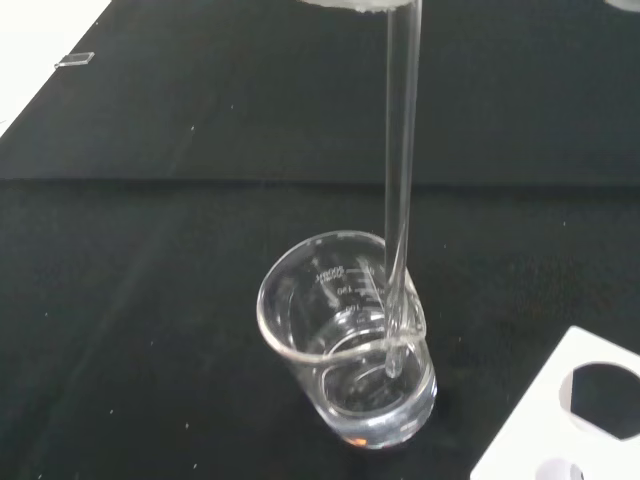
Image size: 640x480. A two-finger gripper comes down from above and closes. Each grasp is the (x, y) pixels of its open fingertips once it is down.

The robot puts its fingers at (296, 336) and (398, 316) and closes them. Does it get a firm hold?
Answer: No

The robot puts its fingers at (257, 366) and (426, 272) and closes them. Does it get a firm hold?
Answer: Yes

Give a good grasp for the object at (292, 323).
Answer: [[256, 365], [435, 285]]

